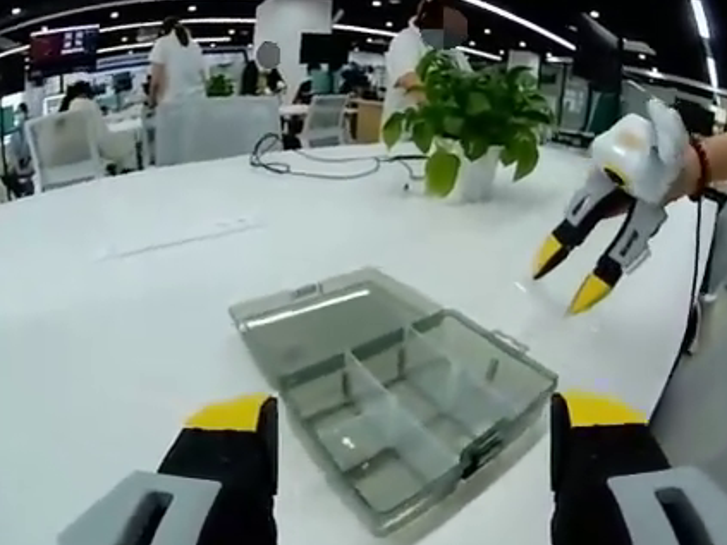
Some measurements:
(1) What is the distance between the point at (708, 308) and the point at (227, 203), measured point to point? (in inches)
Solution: Around 51.1 in.
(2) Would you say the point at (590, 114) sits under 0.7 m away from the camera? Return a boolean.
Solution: False
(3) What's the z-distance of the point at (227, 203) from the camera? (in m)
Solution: Approximately 0.659 m.
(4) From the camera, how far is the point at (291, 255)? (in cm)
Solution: Roughly 47.8 cm from the viewpoint.
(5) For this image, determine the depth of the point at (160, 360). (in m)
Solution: The depth is 0.286 m.
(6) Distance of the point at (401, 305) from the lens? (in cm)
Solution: I'd estimate 33.0 cm.
